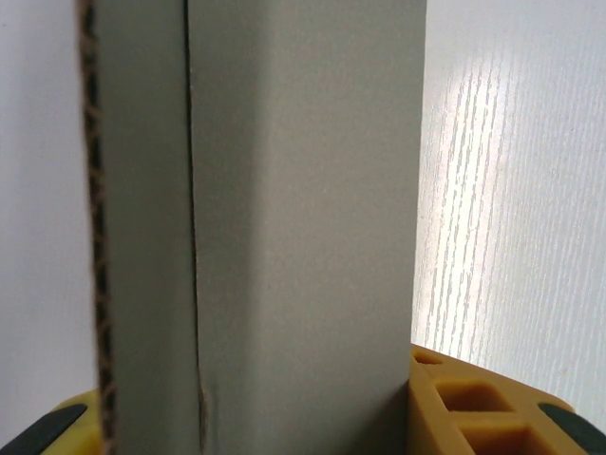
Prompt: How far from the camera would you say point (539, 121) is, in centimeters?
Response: Roughly 16.7 centimeters from the viewpoint.

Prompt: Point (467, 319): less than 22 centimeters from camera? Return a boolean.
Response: True

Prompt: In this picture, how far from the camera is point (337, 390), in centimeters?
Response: 6.3 centimeters.

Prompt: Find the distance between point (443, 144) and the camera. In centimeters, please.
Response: Looks like 16.6 centimeters.

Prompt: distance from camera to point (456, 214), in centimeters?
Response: 16.9 centimeters, roughly.

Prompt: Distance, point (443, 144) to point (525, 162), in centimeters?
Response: Roughly 3.9 centimeters in a straight line.

